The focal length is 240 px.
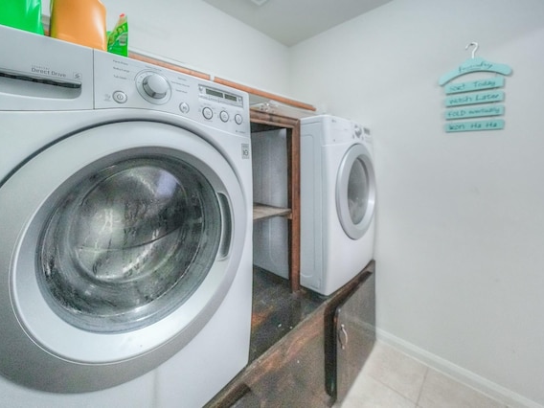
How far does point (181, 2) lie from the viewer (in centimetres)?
132

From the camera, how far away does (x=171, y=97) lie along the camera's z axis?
0.51 meters

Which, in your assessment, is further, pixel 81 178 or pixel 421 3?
pixel 421 3

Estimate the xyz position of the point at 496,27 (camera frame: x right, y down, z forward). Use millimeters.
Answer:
(1031, -813, 1113)

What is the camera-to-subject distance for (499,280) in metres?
1.17

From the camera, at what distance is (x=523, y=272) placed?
112 centimetres

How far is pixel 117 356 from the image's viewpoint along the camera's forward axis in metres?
0.47

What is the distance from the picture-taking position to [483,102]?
3.76 ft

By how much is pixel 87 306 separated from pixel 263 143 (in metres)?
1.02

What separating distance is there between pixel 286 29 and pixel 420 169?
1.33 m

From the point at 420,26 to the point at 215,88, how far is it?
1.36 meters

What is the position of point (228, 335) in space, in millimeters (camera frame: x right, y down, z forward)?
(-125, 373, 665)

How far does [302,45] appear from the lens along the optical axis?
1863 mm

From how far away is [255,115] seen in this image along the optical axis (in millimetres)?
902

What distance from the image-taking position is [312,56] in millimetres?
1797

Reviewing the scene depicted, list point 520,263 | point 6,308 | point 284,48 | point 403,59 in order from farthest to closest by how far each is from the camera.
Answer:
1. point 284,48
2. point 403,59
3. point 520,263
4. point 6,308

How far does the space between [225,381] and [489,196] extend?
1397 mm

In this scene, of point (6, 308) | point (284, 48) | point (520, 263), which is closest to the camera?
point (6, 308)

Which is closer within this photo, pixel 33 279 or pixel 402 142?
pixel 33 279

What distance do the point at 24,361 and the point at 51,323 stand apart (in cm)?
6

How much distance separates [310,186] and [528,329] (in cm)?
119

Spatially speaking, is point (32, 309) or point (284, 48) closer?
point (32, 309)

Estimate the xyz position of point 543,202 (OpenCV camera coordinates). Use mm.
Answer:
(1175, -6, 1054)
